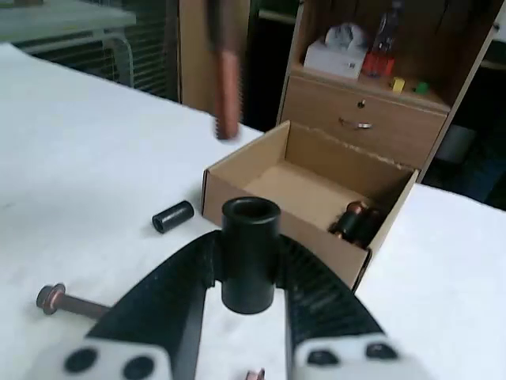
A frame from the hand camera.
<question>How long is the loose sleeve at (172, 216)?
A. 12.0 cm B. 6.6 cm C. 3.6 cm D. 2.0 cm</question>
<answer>C</answer>
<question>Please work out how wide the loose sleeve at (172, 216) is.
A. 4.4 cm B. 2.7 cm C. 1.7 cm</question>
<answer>C</answer>
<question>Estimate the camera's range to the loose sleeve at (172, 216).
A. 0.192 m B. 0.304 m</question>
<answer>B</answer>
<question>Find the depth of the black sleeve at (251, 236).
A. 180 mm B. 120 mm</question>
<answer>B</answer>
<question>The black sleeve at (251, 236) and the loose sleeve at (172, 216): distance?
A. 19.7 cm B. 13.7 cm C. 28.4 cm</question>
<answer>A</answer>
